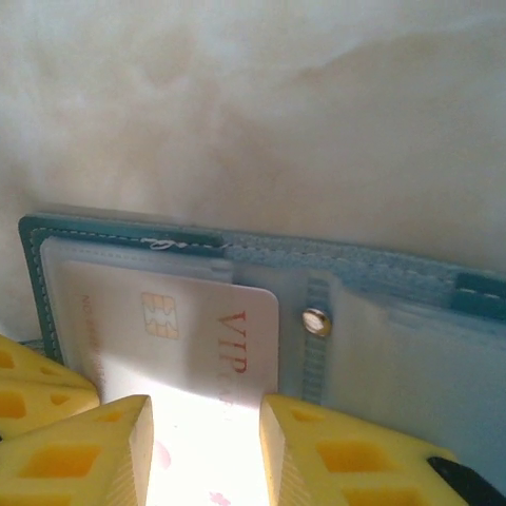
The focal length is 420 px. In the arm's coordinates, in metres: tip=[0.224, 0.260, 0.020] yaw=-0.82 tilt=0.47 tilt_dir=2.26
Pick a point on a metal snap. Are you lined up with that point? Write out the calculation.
Metal snap: at (318, 319)
Where the gripper would land: (218, 398)
Gap right in the picture ≈ 0.020 m
Gap up in the picture ≈ 0.025 m
Picture right, in the arm's axes = (cos(yaw), sin(yaw)) = (cos(-0.82), sin(-0.82)) = (0.682, -0.731)
Picture up, in the arm's axes = (-sin(yaw), cos(yaw)) = (0.731, 0.682)
Move = gap right × picture right + gap up × picture up = 0.020 × (0.682, -0.731) + 0.025 × (0.731, 0.682) = (0.032, 0.002) m
Target = tip + move = (0.224, 0.260) + (0.032, 0.002) = (0.256, 0.262) m
Distance to move = √(0.032² + 0.002²) = 0.032 m
Lined up (within 0.02 m)? 0.032 ≥ 0.02, so no
